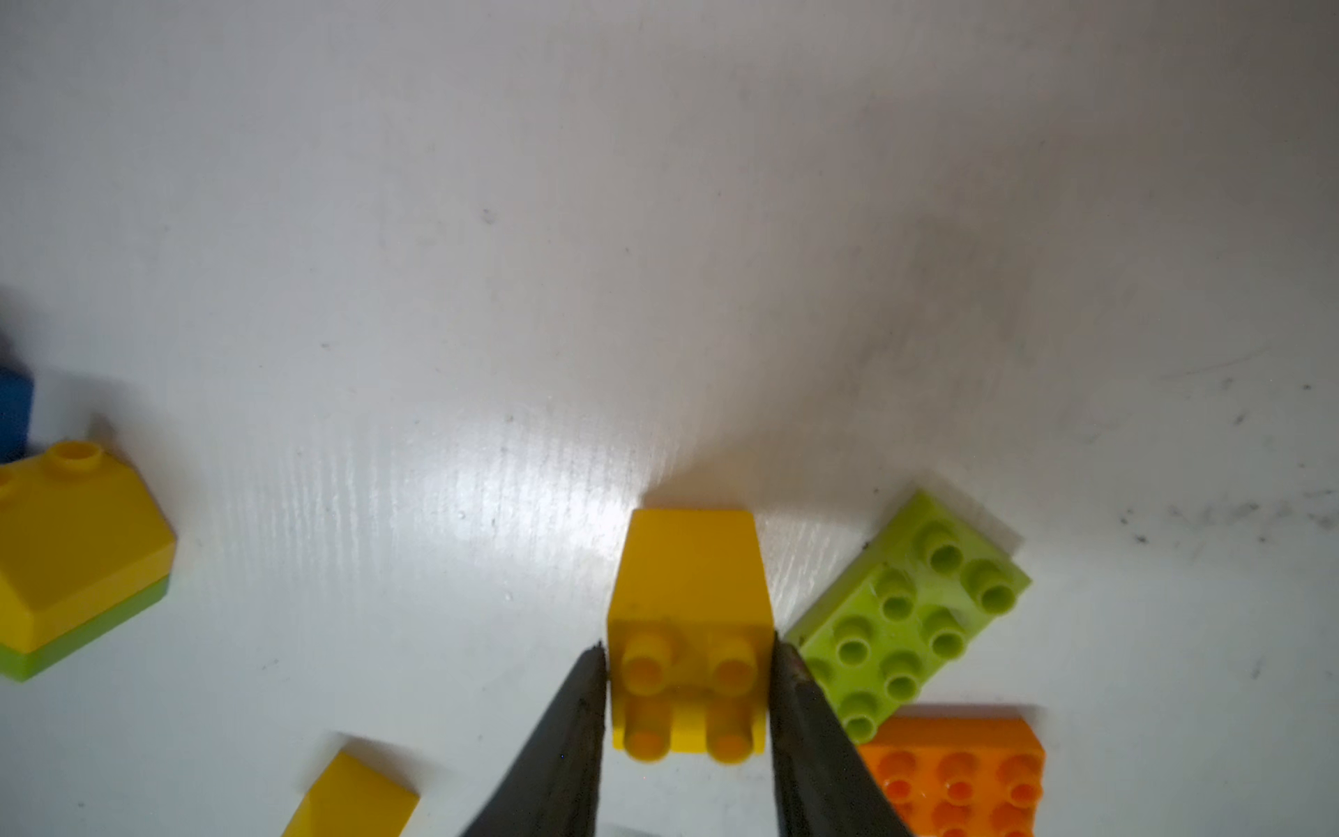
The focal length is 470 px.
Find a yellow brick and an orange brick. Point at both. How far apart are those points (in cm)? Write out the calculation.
Yellow brick: at (690, 608), depth ≈ 9.2 cm
Orange brick: at (955, 771), depth ≈ 13.1 cm
Difference in the image plane ≈ 9.5 cm
Depth difference = 13.1 − 9.2 = 3.9 cm
Distance = √(difference in the image plane² + depth difference²) = √(9.5² + 3.9²) = 10.3 cm
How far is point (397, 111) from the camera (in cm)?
10.7
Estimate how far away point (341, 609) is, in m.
0.143
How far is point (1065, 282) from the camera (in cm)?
11.1
